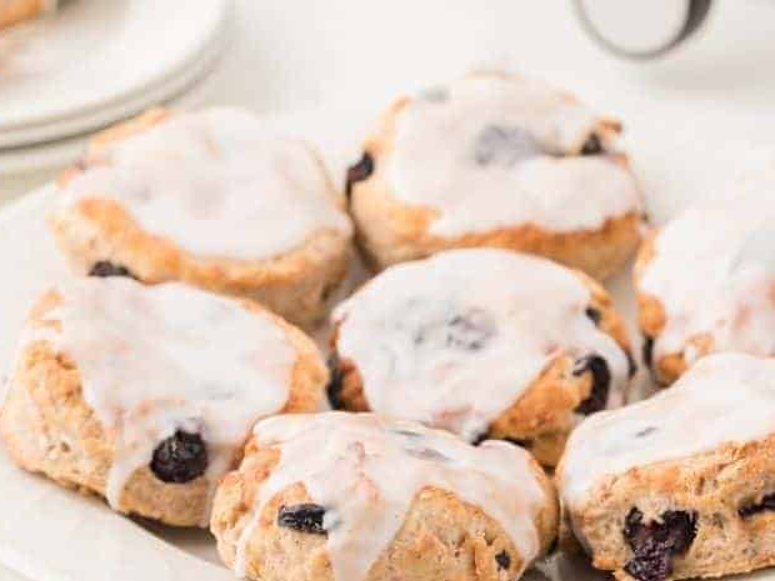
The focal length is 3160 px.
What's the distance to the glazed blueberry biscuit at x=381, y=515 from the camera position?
66.2 centimeters.
